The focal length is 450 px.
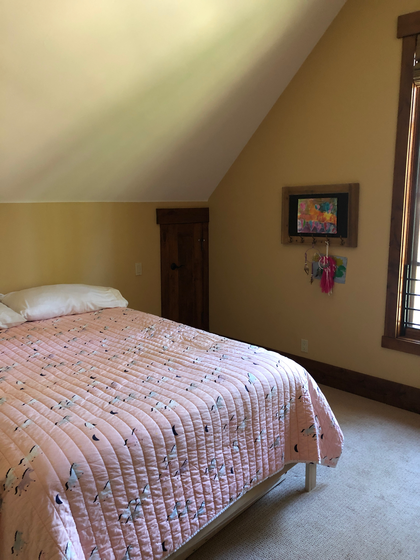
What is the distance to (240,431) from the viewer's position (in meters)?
1.85

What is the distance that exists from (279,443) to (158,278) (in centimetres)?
223

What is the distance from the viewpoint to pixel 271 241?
12.4ft

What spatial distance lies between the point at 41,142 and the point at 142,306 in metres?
1.70

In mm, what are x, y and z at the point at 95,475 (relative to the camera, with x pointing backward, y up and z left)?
(-1392, -608, 356)

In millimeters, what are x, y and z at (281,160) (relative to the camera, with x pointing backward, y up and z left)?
(-3615, 967, -576)

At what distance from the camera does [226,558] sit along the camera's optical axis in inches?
73.0

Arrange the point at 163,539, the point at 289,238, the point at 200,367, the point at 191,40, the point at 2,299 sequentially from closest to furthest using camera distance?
the point at 163,539 < the point at 200,367 < the point at 191,40 < the point at 2,299 < the point at 289,238

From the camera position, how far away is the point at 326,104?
3.28 meters

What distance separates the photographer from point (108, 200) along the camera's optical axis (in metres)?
3.55

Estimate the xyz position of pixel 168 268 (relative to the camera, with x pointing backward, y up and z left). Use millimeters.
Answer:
(-4031, 102, 372)

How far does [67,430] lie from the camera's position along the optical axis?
152cm

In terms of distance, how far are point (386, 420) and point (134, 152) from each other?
2.50 metres

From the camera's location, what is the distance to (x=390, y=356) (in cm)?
313

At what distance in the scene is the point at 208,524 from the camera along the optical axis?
1758 millimetres

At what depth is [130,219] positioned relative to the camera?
371 centimetres

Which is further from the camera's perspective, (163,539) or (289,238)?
(289,238)

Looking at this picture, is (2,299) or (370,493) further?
(2,299)

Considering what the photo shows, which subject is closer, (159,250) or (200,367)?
(200,367)

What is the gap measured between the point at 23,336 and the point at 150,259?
5.01 feet

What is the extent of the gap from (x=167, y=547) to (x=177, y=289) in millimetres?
2728

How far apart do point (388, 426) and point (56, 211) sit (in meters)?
2.71

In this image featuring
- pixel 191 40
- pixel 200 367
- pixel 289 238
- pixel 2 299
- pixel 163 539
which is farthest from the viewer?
pixel 289 238
